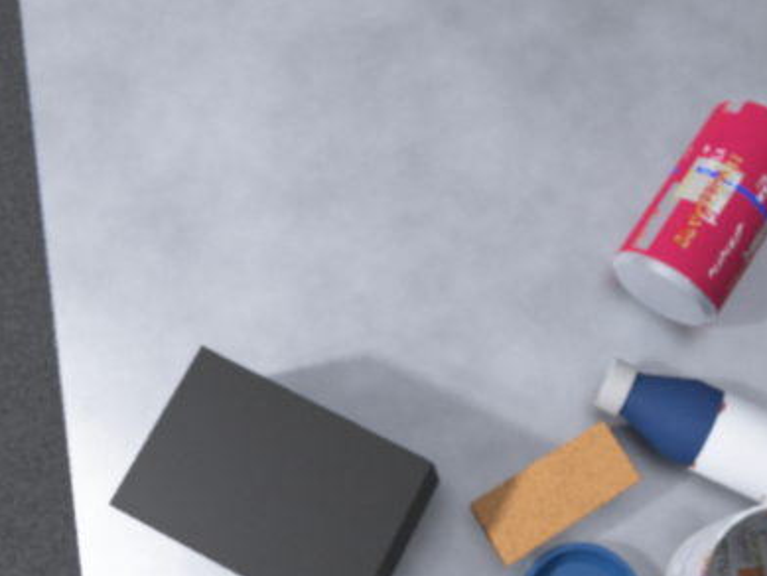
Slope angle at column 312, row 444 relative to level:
0 deg
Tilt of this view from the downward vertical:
17 deg
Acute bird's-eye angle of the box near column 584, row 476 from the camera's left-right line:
30 deg
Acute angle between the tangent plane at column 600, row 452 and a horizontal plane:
0 deg
